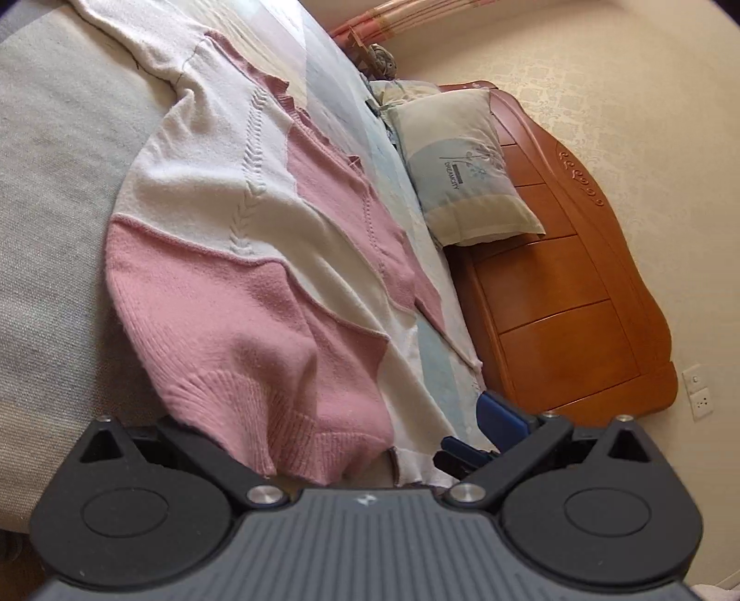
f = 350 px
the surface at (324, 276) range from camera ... 32.6 centimetres
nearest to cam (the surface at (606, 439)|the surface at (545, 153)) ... the surface at (606, 439)
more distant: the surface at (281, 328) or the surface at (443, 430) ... the surface at (443, 430)
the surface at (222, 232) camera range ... 22.6 centimetres
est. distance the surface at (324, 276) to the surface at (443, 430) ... 26.4 centimetres
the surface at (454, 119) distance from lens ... 103.3 centimetres
